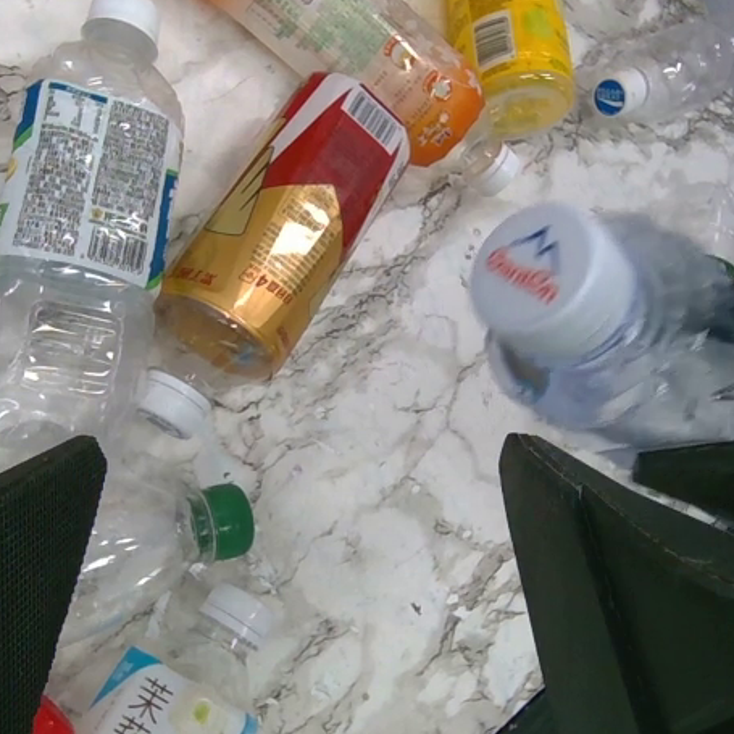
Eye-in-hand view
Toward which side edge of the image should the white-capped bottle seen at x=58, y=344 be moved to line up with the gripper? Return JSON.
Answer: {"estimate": "right"}
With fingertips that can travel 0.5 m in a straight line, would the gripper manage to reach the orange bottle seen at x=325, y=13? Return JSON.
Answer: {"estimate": true}
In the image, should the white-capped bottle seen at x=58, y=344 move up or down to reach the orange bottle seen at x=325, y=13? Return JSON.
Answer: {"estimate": "up"}
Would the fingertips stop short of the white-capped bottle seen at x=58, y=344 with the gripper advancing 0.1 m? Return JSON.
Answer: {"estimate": false}
